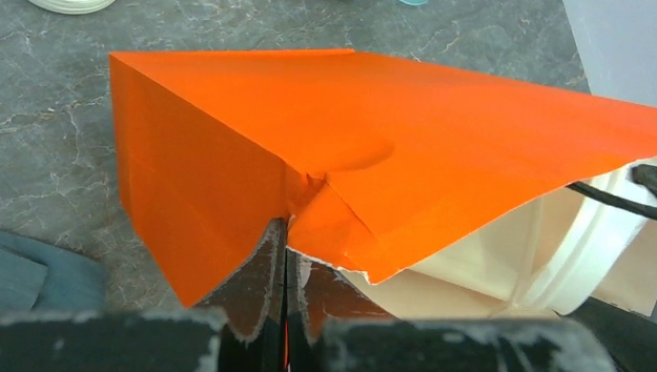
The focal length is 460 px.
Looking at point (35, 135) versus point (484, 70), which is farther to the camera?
point (484, 70)

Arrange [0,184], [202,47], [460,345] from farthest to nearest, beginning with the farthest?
[202,47], [0,184], [460,345]

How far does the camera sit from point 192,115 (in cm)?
18.3

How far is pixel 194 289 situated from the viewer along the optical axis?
0.224m

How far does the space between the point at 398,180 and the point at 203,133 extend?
88mm

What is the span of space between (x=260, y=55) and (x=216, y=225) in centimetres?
13.9

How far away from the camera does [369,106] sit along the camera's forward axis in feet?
0.631

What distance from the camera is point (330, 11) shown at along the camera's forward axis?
48.3 centimetres

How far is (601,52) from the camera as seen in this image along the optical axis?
30.80 inches

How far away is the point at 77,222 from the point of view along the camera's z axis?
0.308 meters

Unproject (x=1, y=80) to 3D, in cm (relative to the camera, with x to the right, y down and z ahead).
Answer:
(-22.9, -7.4, 29.7)

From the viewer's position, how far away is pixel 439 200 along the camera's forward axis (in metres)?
0.125

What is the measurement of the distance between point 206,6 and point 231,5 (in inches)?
1.03

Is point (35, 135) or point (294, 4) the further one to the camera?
point (294, 4)

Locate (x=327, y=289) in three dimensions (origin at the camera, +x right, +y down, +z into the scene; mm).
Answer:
(0, 20, 90)

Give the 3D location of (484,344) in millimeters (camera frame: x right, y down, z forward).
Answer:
(11, 11, 34)

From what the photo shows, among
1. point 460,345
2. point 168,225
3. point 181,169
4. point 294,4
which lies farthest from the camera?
point 294,4

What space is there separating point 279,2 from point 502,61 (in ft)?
1.160

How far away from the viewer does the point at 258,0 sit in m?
0.433

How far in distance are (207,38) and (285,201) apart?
11.86 inches

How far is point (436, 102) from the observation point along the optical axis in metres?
0.206

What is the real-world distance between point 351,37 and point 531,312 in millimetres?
363

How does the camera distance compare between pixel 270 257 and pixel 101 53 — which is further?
pixel 101 53
